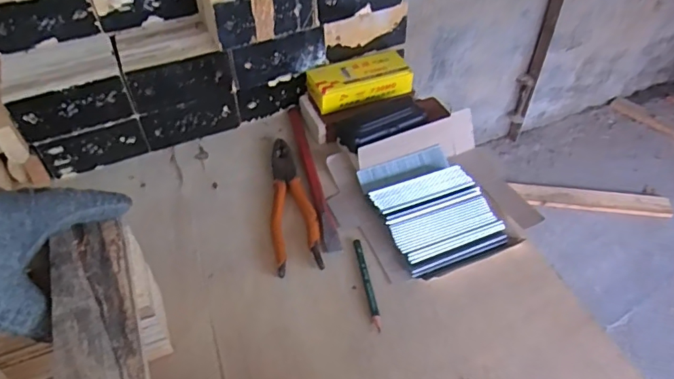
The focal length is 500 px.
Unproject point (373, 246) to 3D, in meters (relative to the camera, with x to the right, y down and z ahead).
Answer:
(0.038, 0.060, 0.527)

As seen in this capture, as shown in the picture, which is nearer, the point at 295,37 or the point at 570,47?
the point at 295,37

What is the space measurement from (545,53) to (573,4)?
135 millimetres

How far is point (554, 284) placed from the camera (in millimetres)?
497

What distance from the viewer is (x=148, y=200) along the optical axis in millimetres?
588

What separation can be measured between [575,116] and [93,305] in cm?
158.3

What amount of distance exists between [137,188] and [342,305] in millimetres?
293

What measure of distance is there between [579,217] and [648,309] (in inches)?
10.62

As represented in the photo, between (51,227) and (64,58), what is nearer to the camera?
(51,227)

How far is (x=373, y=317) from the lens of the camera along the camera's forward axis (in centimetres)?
47.1

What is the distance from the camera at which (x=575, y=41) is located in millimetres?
1335

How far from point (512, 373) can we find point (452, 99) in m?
0.983

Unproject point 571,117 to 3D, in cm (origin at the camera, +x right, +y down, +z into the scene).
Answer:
(74.3, -22.7, 158.6)

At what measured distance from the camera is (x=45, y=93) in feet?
1.745

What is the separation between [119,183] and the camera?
61.2cm

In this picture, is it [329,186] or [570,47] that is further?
[570,47]

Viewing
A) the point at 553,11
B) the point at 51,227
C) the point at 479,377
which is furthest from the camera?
the point at 553,11

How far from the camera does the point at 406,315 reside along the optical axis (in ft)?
1.554

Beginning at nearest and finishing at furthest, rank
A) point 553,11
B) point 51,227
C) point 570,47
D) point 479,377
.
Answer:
point 51,227
point 479,377
point 553,11
point 570,47

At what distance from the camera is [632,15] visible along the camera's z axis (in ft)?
4.484

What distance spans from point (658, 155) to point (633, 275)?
442mm

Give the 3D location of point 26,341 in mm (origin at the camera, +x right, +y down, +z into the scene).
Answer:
(-235, 115, 379)

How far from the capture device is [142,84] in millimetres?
573
